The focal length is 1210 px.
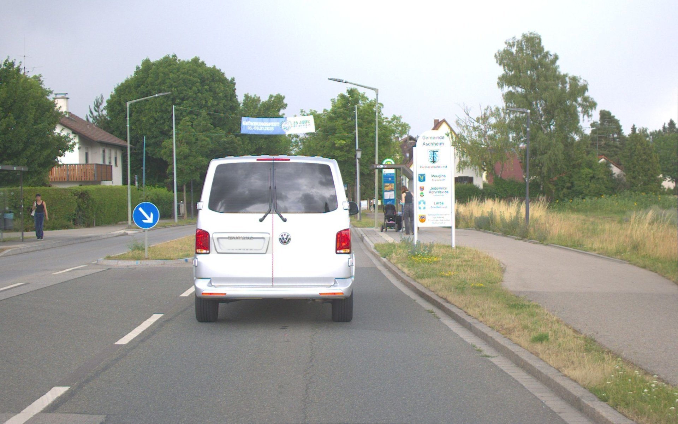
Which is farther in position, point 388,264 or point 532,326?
point 388,264

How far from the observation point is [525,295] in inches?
693

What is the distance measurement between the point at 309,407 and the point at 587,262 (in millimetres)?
18120

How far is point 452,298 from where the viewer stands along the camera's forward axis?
1645cm

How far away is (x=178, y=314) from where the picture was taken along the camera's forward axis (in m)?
15.3

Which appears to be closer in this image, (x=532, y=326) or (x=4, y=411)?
(x=4, y=411)

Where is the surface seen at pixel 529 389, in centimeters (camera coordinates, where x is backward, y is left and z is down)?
(-949, -151, 141)

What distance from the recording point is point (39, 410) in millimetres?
8421

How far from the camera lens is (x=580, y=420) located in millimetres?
8244

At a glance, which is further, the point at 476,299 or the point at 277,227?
the point at 476,299

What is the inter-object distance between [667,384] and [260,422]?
3.43 m

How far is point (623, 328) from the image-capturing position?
13506 mm

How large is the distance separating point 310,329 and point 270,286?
73 cm

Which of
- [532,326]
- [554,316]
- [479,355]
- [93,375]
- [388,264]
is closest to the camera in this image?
[93,375]

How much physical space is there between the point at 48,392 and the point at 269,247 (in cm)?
447

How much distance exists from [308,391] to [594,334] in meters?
4.70

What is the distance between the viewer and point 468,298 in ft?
53.1

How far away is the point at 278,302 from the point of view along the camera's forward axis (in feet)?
43.6

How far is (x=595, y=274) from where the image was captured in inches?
879

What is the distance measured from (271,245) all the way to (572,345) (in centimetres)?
359

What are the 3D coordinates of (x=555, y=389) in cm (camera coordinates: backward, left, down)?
(-932, -169, 139)

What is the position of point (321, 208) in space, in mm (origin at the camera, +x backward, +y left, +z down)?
(-13408, 168, 16)

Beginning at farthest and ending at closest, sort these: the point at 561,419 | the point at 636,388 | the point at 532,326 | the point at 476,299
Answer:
1. the point at 476,299
2. the point at 532,326
3. the point at 636,388
4. the point at 561,419
